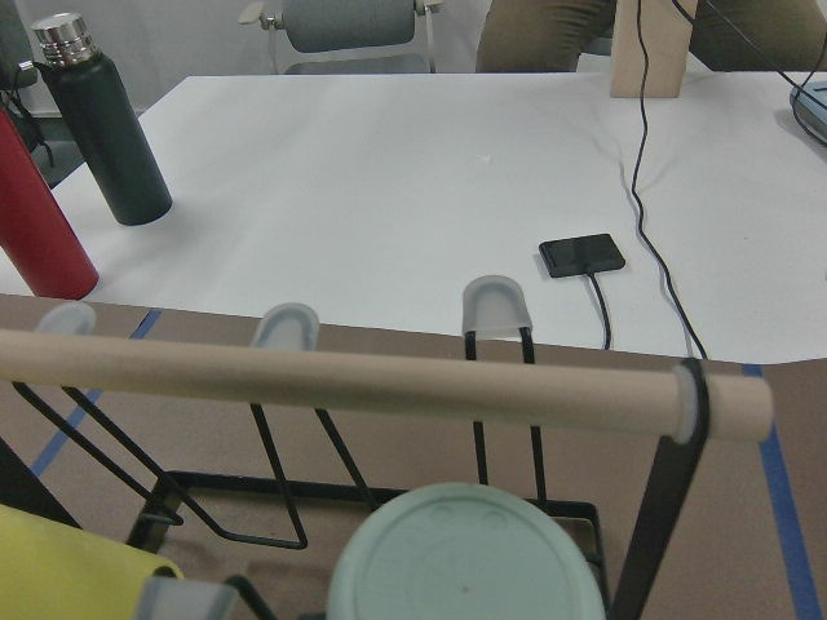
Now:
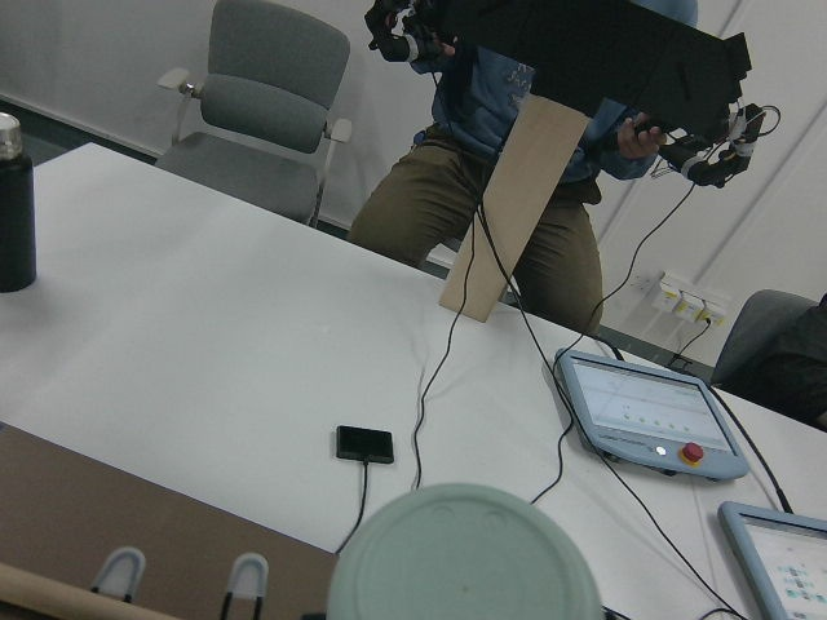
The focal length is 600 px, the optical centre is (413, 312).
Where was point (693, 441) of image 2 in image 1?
out of view
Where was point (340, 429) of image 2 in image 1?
[545, 246]
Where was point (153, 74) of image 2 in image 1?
[236, 31]
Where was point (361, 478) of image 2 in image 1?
[591, 291]
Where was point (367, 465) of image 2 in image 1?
[593, 276]
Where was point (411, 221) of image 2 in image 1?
[544, 23]
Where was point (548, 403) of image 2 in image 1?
[803, 153]
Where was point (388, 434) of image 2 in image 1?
[606, 236]
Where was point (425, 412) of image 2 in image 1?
[643, 204]
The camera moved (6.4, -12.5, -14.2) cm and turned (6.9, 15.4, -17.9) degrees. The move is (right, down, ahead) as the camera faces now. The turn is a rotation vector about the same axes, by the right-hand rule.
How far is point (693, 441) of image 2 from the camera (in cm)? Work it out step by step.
In image 1: out of view, so can't triangulate
Depth by eye ≈ 95.9 cm
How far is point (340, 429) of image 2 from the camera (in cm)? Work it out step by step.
In image 1: (545, 246)
Lens distortion: small
Corrected for the turn = (545, 246) rotated by (-6.9, -15.4, 17.9) degrees = (386, 336)
Parallax in y = 336 - 429 = -93 px
Pixels from centre = 336 - 312 = 24 px
Depth = (focal length * move down - pixels from centre * move ahead) / parallax = (600 * (-12.5) - 24 * (-14.2)) / (-93) = (-7500 - (-340.8)) / (-93) = -7159.2 / (-93) = 77.0 cm
